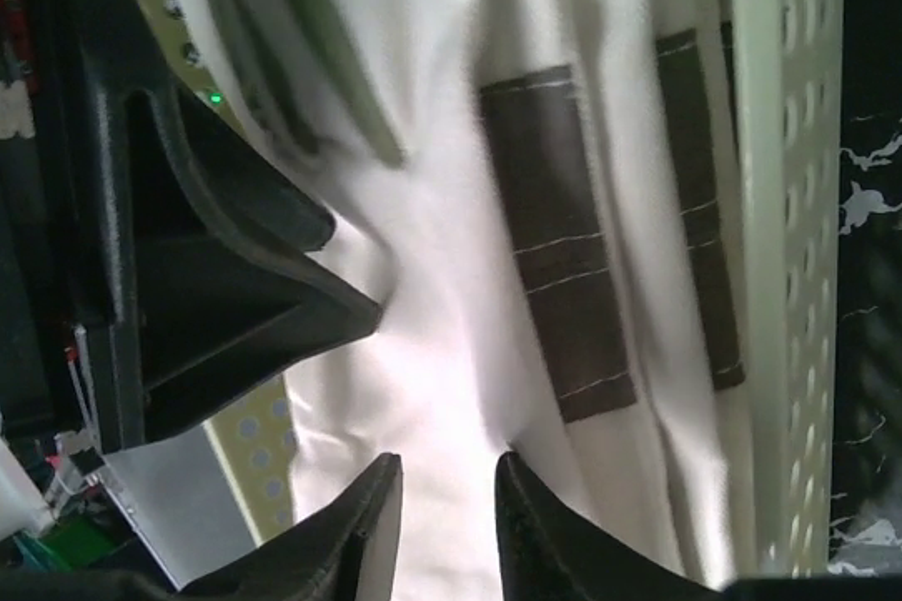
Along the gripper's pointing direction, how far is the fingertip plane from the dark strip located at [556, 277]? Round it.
4 centimeters

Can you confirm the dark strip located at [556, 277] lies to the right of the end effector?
yep

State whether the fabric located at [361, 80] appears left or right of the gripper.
left

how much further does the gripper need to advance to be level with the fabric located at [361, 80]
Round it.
8 centimeters

